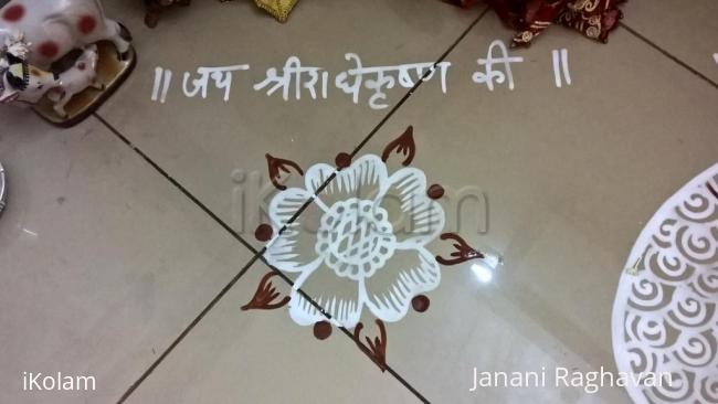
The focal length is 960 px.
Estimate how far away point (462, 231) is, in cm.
106.6
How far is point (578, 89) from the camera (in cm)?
112.3
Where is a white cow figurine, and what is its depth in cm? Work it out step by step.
Location: (76, 80)
Edges: (54, 108), (96, 45)
Apparent size = √((96 - 54)² + (108 - 45)²) = 76 px
Physical size ≈ 8.5 cm
Distance from the camera = focal length · physical size / apparent size = 960 · 8.5 / 76 = 107.4 cm
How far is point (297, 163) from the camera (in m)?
1.10
